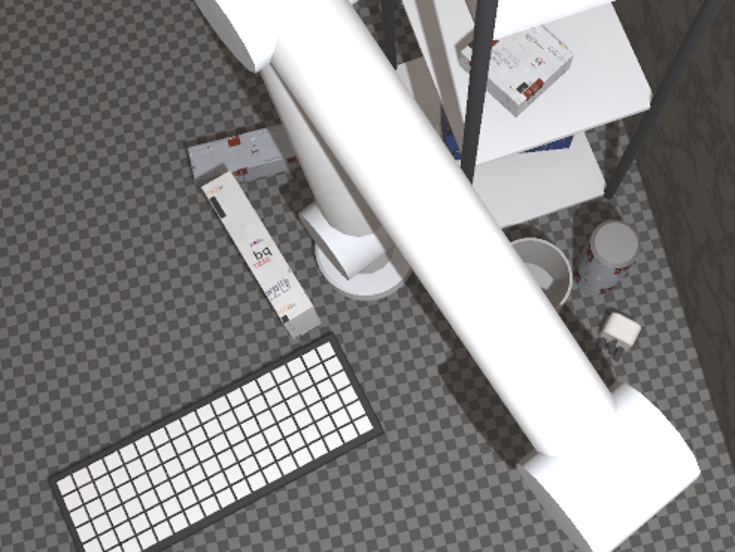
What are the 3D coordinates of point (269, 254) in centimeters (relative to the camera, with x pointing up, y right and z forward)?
(2.4, -10.8, 109.2)

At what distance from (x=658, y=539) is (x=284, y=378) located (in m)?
0.452

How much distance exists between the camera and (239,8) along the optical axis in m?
0.632

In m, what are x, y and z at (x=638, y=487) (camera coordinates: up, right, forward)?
(-0.145, 0.187, 0.677)

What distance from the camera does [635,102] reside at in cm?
93.8

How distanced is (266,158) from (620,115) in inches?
17.15

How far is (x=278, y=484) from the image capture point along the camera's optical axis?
3.633ft

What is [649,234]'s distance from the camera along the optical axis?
1.170 meters

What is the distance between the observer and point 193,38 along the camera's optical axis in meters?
1.267

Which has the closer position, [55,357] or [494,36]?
[494,36]

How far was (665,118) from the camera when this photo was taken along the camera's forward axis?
6.232 feet

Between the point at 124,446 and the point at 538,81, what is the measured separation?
0.609 metres

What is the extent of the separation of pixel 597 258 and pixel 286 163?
0.392 meters

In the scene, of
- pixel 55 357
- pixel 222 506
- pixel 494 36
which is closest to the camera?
pixel 494 36

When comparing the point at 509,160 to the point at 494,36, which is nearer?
the point at 494,36

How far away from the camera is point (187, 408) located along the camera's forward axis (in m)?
1.135

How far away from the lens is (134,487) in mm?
1115
